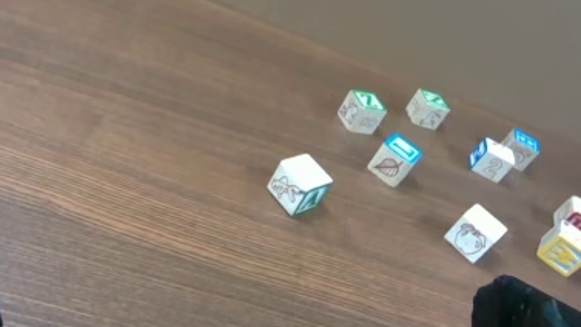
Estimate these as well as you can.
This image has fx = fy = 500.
To pick up the plain white cube located at [480, 230], how wide is it across?
~0.038 m
Would you say the red-faced cube located at [578, 212] or the plain white cube located at [480, 230] is farther from the camera?
The red-faced cube
What distance is there between the plain white cube located at [480, 230] and the red-faced cube located at [578, 212]?
~0.153 m
